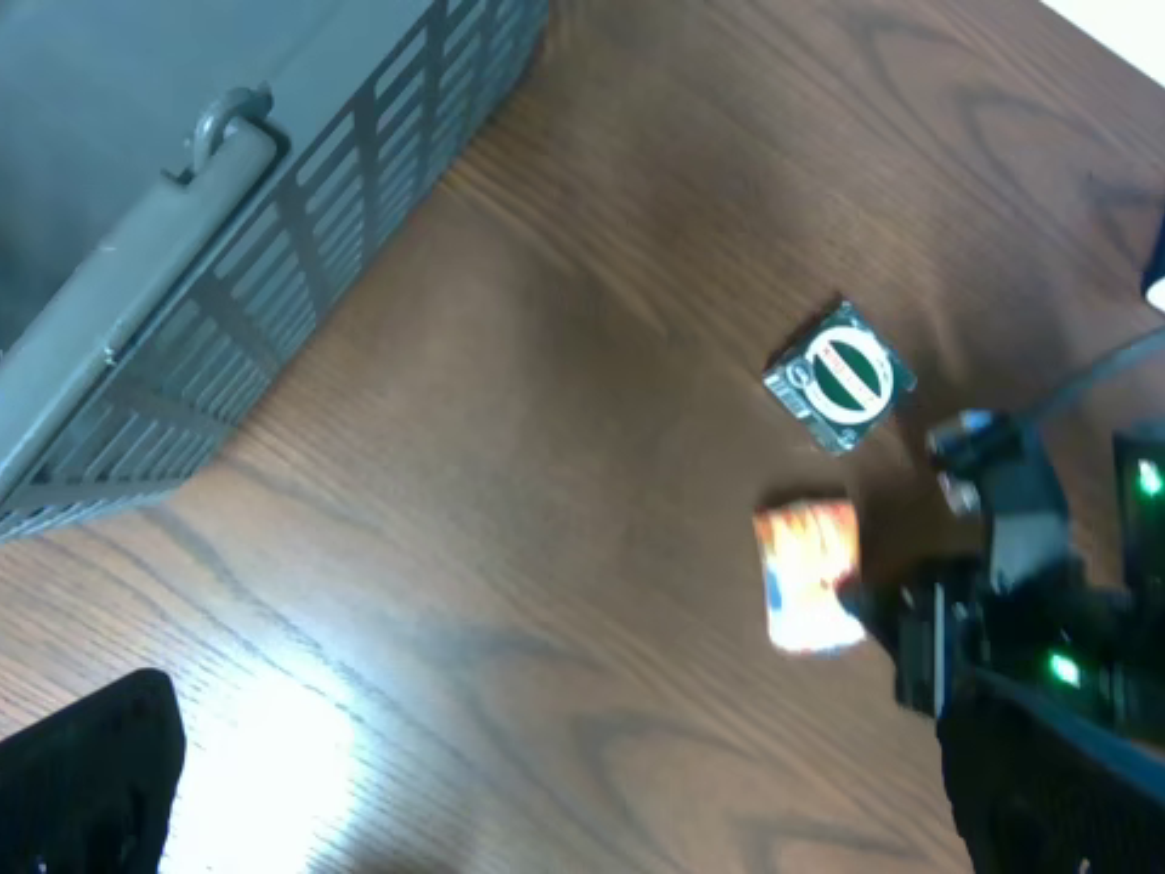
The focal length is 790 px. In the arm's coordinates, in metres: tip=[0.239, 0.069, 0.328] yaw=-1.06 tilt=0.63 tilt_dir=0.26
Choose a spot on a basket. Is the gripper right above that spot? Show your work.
Basket: pixel (40, 331)
Spot straight below the gripper: (441, 590)
Gap right in the picture ~ -0.095 m
Gap up in the picture ~ 0.064 m
Picture right, in the arm's axes = (cos(yaw), sin(yaw)) = (cos(-1.06), sin(-1.06)) = (0.489, -0.872)
Picture up, in the arm's axes = (-sin(yaw), cos(yaw)) = (0.872, 0.489)
Move = gap right * picture right + gap up * picture up = -0.095 * (0.489, -0.872) + 0.064 * (0.872, 0.489) = (0.009, 0.114) m
New position = tip + move = (0.239, 0.069) + (0.009, 0.114) = (0.248, 0.183) m
Length of the move = sqrt(0.009**2 + 0.114**2) = 0.114 m
Lined up (within 0.02 m)? 0.114 >= 0.02, so no
